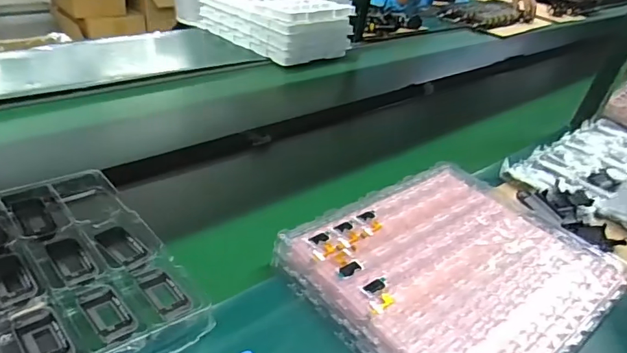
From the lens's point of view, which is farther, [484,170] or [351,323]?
[484,170]

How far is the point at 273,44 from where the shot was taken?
1.255 m

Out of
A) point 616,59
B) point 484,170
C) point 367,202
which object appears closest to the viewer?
point 367,202

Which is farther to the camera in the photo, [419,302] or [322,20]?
[322,20]

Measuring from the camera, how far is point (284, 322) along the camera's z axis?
52.3 cm

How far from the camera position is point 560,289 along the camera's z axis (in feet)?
1.916

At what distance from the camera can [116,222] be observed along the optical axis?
1.825 feet

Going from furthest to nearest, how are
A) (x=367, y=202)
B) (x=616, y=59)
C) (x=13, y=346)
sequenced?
(x=616, y=59), (x=367, y=202), (x=13, y=346)

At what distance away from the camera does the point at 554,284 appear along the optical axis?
23.21 inches

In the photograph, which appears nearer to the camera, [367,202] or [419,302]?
[419,302]

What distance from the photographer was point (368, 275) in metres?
0.538

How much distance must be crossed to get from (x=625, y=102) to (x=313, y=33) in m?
0.759

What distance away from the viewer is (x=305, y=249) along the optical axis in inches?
21.76

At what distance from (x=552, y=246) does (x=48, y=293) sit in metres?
0.640

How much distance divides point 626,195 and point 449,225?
31.3 cm

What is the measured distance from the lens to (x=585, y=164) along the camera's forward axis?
921 millimetres

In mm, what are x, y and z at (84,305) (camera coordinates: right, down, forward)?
(-231, 130, 433)

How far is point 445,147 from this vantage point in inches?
43.72

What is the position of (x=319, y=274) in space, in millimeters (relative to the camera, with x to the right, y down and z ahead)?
(5, 114, 523)

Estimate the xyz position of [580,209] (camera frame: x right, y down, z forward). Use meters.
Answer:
(0.419, 0.056, 0.766)

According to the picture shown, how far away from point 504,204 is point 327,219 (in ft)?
0.997

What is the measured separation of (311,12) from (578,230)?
820 millimetres

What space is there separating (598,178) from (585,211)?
0.145 m
